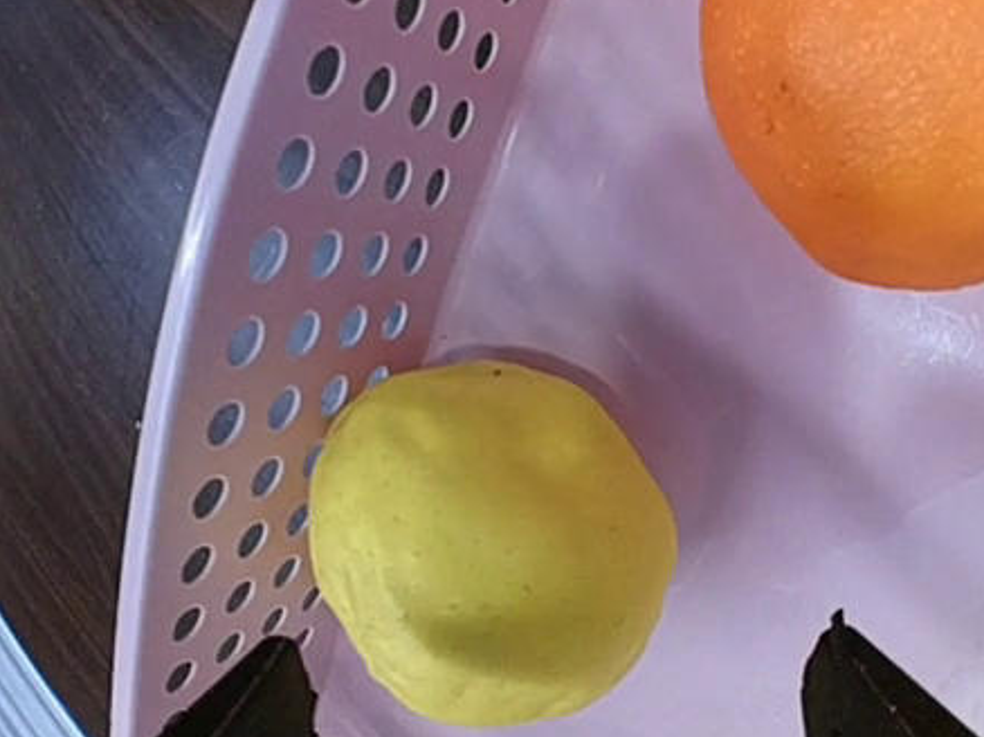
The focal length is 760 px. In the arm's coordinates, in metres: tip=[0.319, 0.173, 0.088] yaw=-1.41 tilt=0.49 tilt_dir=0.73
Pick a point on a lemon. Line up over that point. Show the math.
Lemon: at (495, 533)
Spot straight below the gripper: (598, 612)
Error right in the image ≈ -0.015 m
Error up in the image ≈ 0.015 m
Image right, in the arm's axes = (cos(yaw), sin(yaw)) = (cos(-1.41), sin(-1.41)) = (0.160, -0.987)
Image up, in the arm's axes = (-sin(yaw), cos(yaw)) = (0.987, 0.160)
Move = error right · image right + error up · image up = -0.015 · (0.160, -0.987) + 0.015 · (0.987, 0.160) = (0.012, 0.017) m
Target = tip + move = (0.319, 0.173) + (0.012, 0.017) = (0.331, 0.190) m
Distance to move = √(0.012² + 0.017²) = 0.021 m
Already lined up (within 0.02 m)? 0.021 ≥ 0.02, so no
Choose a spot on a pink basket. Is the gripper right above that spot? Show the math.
Pink basket: at (463, 153)
Spot straight below the gripper: (598, 612)
Error right in the image ≈ -0.037 m
Error up in the image ≈ 0.080 m
Image right, in the arm's axes = (cos(yaw), sin(yaw)) = (cos(-1.41), sin(-1.41)) = (0.160, -0.987)
Image up, in the arm's axes = (-sin(yaw), cos(yaw)) = (0.987, 0.160)
Move = error right · image right + error up · image up = -0.037 · (0.160, -0.987) + 0.080 · (0.987, 0.160) = (0.073, 0.049) m
Target = tip + move = (0.319, 0.173) + (0.073, 0.049) = (0.392, 0.222) m
Distance to move = √(0.073² + 0.049²) = 0.088 m
Lined up (within 0.02 m)? 0.088 ≥ 0.02, so no
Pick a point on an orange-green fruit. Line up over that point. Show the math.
Orange-green fruit: at (924, 50)
Spot straight below the gripper: (598, 612)
Error right in the image ≈ 0.047 m
Error up in the image ≈ 0.082 m
Image right, in the arm's axes = (cos(yaw), sin(yaw)) = (cos(-1.41), sin(-1.41)) = (0.160, -0.987)
Image up, in the arm's axes = (-sin(yaw), cos(yaw)) = (0.987, 0.160)
Move = error right · image right + error up · image up = 0.047 · (0.160, -0.987) + 0.082 · (0.987, 0.160) = (0.088, -0.033) m
Target = tip + move = (0.319, 0.173) + (0.088, -0.033) = (0.407, 0.140) m
Distance to move = √(0.088² + (-0.033)²) = 0.094 m
Already lined up (within 0.02 m)? 0.094 ≥ 0.02, so no
